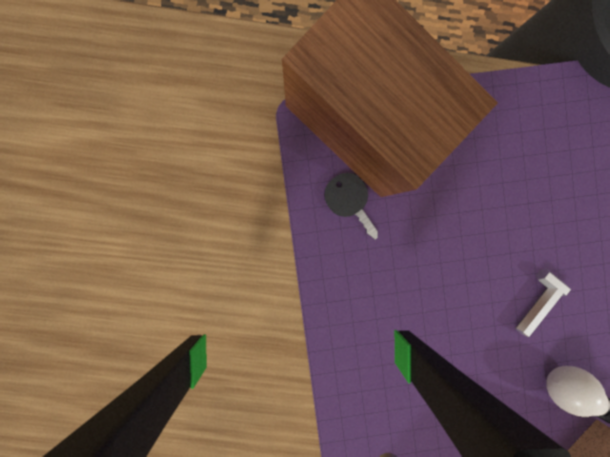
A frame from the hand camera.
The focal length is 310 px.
camera-to-block @ (381,93) distance: 13.9 cm
the hex key @ (542,302) depth value: 20.0 cm
distance from the bulb @ (578,392) to the hex key @ (542,302): 5.3 cm
